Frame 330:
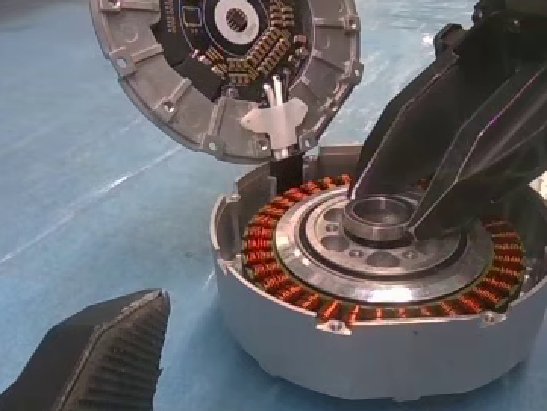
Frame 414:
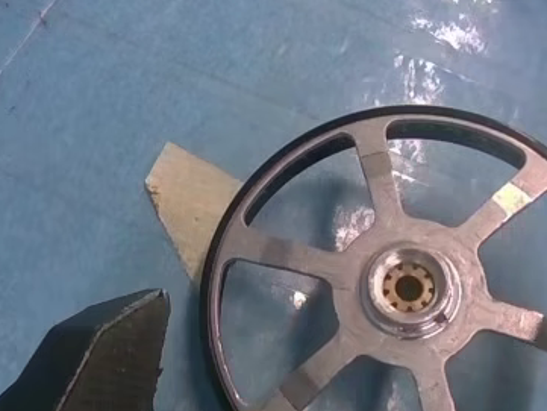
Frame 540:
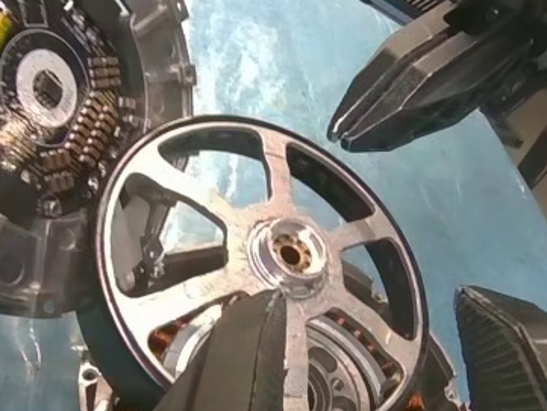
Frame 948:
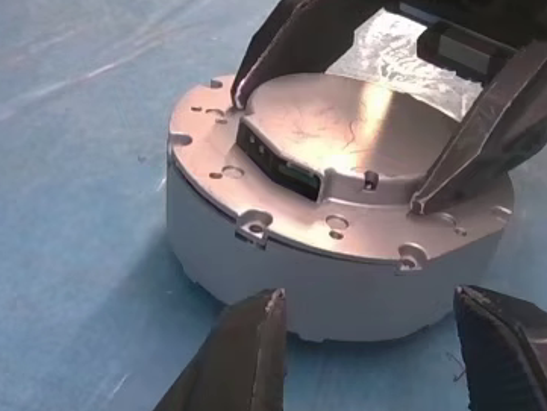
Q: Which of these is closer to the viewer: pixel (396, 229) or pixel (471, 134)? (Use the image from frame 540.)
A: Pixel (396, 229)
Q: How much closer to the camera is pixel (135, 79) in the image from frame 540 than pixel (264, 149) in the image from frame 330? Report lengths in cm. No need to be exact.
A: 4 centimeters
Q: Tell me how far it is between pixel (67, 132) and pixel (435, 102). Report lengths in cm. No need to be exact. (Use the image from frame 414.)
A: 10 centimeters
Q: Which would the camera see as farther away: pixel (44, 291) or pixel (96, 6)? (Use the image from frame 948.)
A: Pixel (96, 6)
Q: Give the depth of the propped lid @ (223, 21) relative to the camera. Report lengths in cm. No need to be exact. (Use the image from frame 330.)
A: 19 centimeters
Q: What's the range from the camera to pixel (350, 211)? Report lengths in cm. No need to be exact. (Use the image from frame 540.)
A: 15 centimeters
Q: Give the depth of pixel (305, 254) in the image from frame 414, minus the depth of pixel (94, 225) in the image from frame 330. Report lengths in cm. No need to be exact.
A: -11 centimeters
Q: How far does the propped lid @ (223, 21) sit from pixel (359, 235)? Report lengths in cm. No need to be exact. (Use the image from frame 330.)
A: 9 centimeters
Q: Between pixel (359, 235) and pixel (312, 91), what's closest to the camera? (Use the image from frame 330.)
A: Pixel (359, 235)
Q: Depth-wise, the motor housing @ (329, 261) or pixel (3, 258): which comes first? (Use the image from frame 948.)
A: The motor housing @ (329, 261)
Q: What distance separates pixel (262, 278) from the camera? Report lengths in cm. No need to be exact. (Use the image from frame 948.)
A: 14 centimeters
